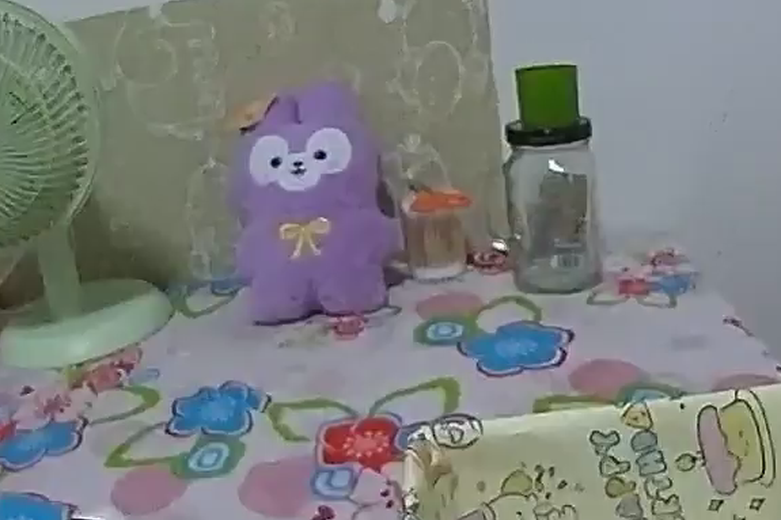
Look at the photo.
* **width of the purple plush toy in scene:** 12 cm.
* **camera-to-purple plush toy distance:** 69 cm.
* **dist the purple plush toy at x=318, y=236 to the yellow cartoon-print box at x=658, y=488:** 43 cm.
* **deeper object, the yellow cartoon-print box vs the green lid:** The green lid.
